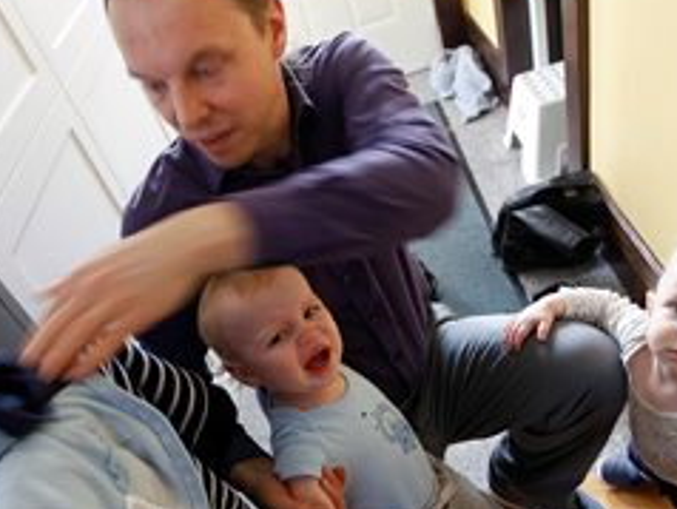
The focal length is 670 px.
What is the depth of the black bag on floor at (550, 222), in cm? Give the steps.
Edges: (493, 224), (609, 224)
True size: about 29.1 cm
Size in pixels = 609 - 493 = 116 px
Distance from the camera = focal length * true size / size in pixels = 670 * 29.1 / 116 = 168.1 cm
